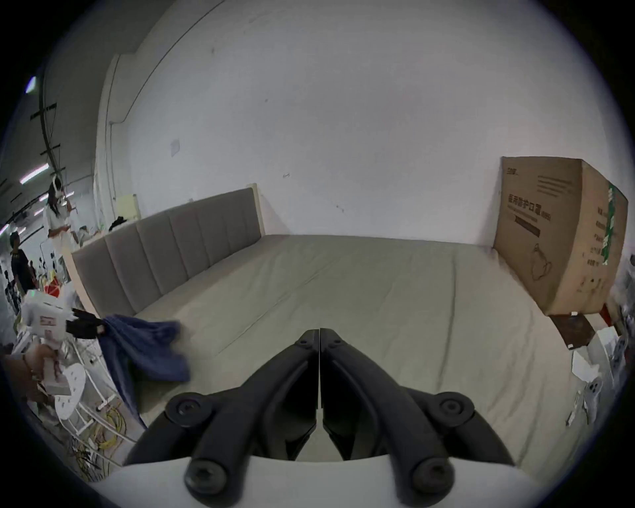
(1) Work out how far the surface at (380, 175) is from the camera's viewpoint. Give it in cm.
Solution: Approximately 89 centimetres.
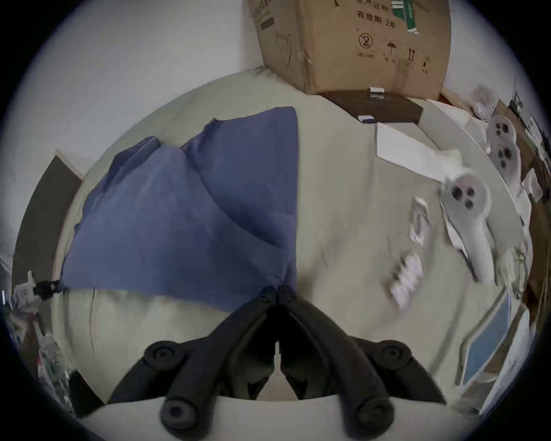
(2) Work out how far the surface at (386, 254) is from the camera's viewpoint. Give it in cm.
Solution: Approximately 12 centimetres.
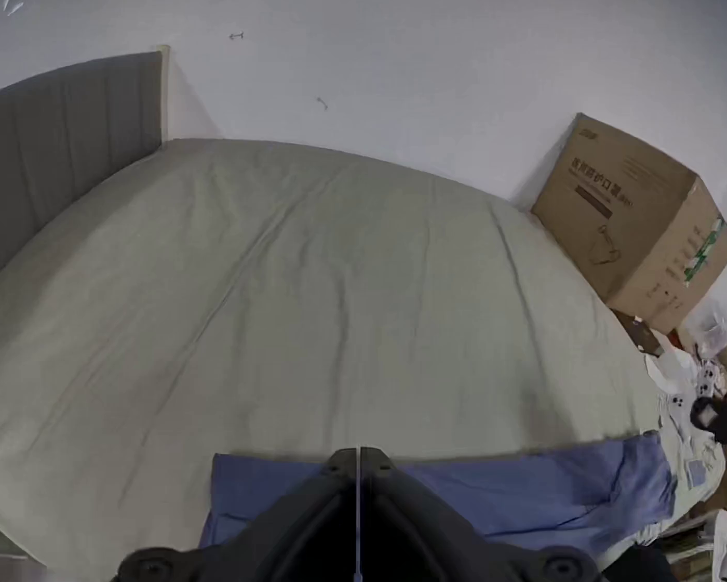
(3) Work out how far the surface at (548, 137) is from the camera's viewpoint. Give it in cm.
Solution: Approximately 93 centimetres.
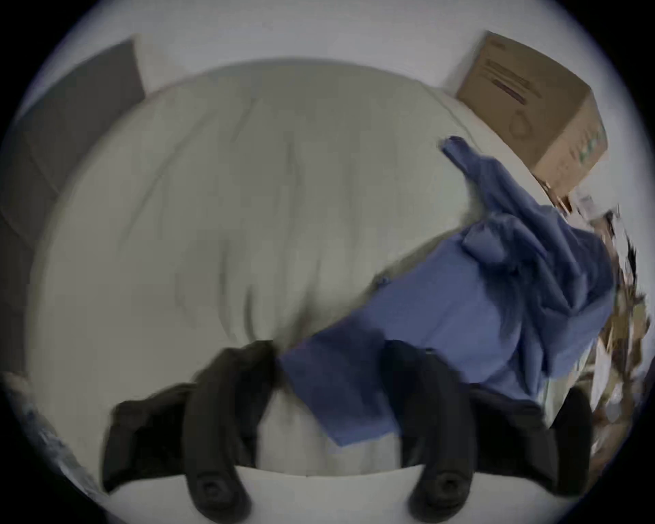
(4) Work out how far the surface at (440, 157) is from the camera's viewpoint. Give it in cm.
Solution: Approximately 18 centimetres.
